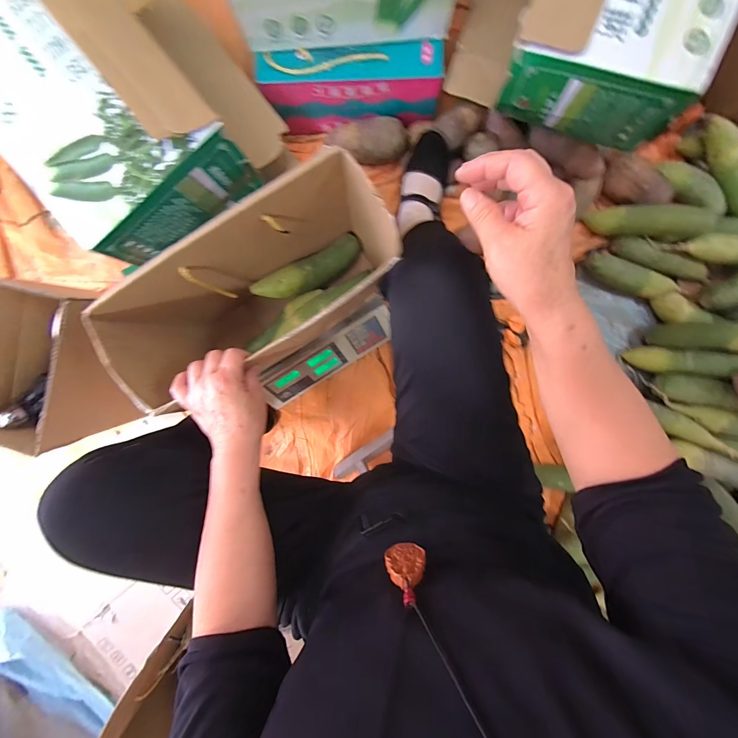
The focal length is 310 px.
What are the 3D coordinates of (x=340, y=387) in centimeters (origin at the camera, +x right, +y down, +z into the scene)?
(-6.6, 4.5, 73.6)

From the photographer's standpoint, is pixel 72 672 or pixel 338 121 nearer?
pixel 338 121

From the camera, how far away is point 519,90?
0.496 metres

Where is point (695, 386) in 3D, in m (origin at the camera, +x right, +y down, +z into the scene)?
(0.661, 0.035, 0.633)

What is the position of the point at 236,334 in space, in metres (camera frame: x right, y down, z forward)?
(-0.253, -0.065, 0.600)

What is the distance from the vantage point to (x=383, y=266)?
35.1 centimetres

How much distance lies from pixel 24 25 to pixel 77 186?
22.5 centimetres

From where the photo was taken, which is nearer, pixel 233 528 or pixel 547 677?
pixel 547 677

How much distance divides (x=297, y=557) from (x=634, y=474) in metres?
0.360

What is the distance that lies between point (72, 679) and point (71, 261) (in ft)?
3.485

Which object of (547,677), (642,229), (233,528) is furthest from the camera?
(642,229)

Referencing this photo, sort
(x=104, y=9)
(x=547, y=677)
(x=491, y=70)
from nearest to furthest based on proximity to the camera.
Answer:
(x=547, y=677) < (x=104, y=9) < (x=491, y=70)

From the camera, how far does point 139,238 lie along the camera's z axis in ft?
1.622

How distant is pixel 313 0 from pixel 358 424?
2.437ft

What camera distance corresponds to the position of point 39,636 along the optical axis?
0.801m

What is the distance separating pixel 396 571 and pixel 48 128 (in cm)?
72.1

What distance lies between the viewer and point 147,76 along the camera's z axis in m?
0.421

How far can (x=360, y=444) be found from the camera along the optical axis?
73.8 cm

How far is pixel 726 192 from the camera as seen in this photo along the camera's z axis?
668 mm

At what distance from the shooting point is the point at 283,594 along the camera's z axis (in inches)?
14.32

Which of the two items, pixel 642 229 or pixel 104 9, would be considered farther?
pixel 642 229

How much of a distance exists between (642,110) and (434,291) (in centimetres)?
48.5

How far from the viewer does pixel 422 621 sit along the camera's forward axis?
0.703 ft
